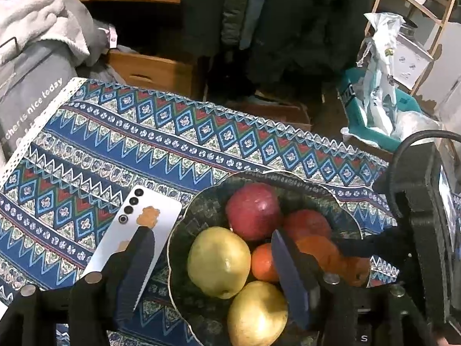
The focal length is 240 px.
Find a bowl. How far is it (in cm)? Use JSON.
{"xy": [205, 314], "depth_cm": 23.4}
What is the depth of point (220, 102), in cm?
82.1
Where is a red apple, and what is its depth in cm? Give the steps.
Pixel: (252, 211)
Edges: (245, 184), (260, 239)
Size in pixels = √((260 - 245)² + (239 - 184)²) = 57 px
Physical size ≈ 6.5 cm
Distance from the camera = focal length × physical size / size in pixels = 240 × 6.5 / 57 = 27.4 cm
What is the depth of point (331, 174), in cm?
36.0
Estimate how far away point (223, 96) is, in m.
0.814
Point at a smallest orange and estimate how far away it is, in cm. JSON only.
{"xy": [263, 269], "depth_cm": 23.4}
